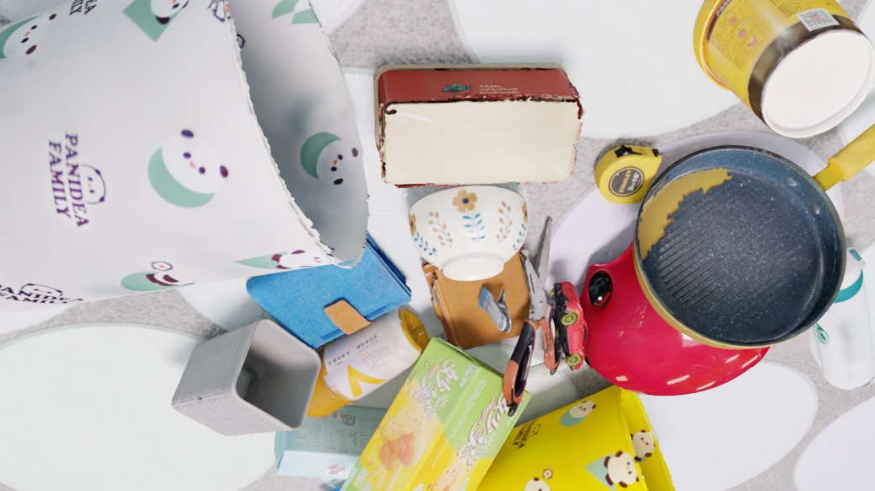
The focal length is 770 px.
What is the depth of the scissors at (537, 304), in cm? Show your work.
Opposite edges: (545, 223), (516, 411)
Actual span parallel to the image plane ≈ 20.5 cm
Apparent span = √((545 − 516)² + (411 − 223)²) = 190 px
Depth = focal length × actual span ÷ apparent span = 770 × 20.5 ÷ 190 = 83.1 cm
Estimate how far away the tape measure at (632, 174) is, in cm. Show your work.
Opposite edges: (594, 170), (658, 170)
Actual span parallel to the image plane ≈ 6.1 cm
Apparent span = 658 − 594 = 64 px
Depth = focal length × actual span ÷ apparent span = 770 × 6.1 ÷ 64 = 73.4 cm
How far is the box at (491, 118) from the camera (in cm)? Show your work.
Opposite edges: (375, 126), (581, 126)
Actual span parallel to the image plane ≈ 17.3 cm
Apparent span = 581 − 375 = 206 px
Depth = focal length × actual span ÷ apparent span = 770 × 17.3 ÷ 206 = 64.7 cm
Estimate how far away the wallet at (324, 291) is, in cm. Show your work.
Opposite edges: (273, 319), (394, 263)
Actual span parallel to the image plane ≈ 13.3 cm
Apparent span = √((394 − 273)² + (319 − 263)²) = 133 px
Depth = focal length × actual span ÷ apparent span = 770 × 13.3 ÷ 133 = 77.0 cm
